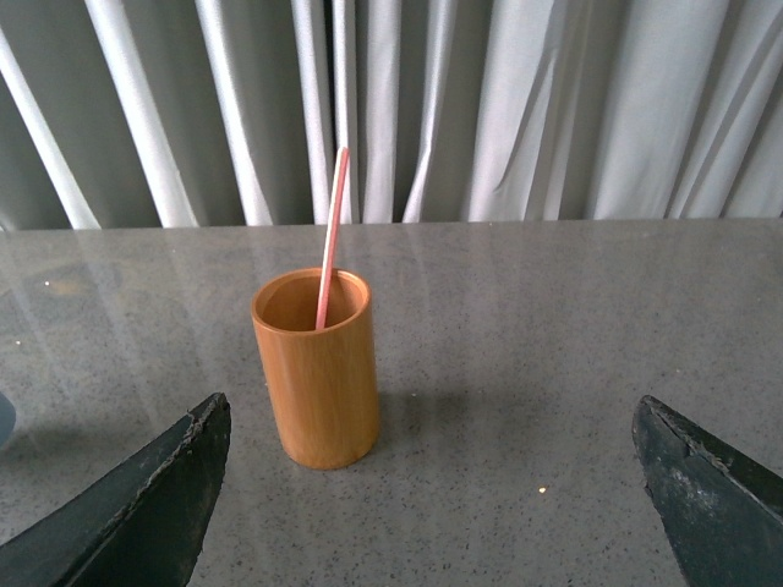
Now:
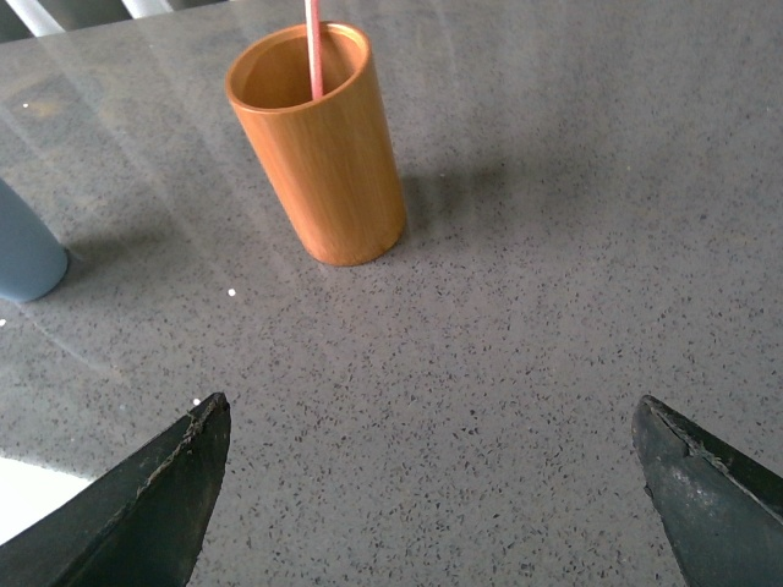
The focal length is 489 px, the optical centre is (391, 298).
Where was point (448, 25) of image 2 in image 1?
[426, 271]
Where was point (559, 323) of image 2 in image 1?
[514, 546]
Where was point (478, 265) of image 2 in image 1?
[442, 482]
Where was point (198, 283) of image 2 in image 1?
hidden
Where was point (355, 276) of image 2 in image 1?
[327, 481]
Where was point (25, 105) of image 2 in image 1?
[46, 283]
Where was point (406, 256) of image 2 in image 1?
[377, 466]
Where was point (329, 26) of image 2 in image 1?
[339, 272]
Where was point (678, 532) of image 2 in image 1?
on the gripper
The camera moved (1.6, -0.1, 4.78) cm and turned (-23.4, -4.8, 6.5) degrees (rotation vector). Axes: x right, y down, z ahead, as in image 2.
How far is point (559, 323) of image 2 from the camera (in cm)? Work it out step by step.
In image 1: (514, 546)
Lens distortion: small
Corrected for the turn = (514, 546) rotated by (23.4, 4.8, -6.5) degrees = (558, 315)
Disparity in y = 315 - 323 = -8 px, too small to triangulate
Depth ~ 29.2 cm
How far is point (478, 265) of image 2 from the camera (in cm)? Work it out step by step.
In image 1: (442, 482)
Lens distortion: small
Corrected for the turn = (442, 482) rotated by (23.4, 4.8, -6.5) degrees = (488, 267)
Disparity in x = 488 - 478 = 10 px
Pixels from centre = 488 - 391 = 97 px
Depth = (focal length * move right - pixels from centre * move ahead) / disparity = (489 * 1.6 - 97 * 4.78) / 10 = (782.4 - 463.66) / 10 = 318.74 / 10 = 31.9 cm
